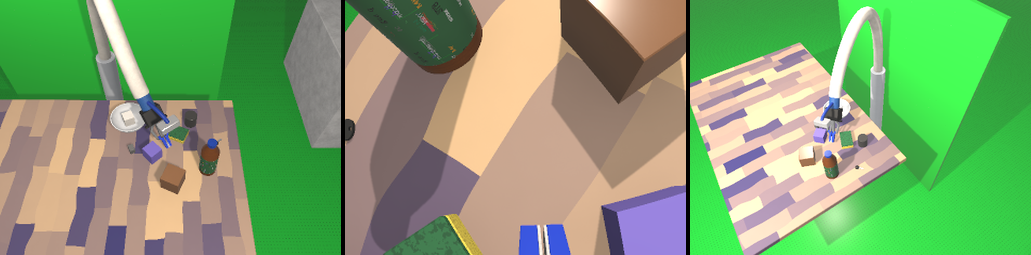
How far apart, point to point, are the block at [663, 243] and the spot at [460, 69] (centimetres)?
17 centimetres
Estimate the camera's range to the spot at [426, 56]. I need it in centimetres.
17 centimetres
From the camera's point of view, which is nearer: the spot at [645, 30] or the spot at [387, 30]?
The spot at [645, 30]
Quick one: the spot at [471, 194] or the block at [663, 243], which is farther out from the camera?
The spot at [471, 194]
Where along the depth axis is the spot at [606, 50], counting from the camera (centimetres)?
14 centimetres
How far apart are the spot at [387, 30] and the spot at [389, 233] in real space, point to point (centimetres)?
14 centimetres
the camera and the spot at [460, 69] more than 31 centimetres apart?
Nope
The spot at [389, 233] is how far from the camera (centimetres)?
18 centimetres
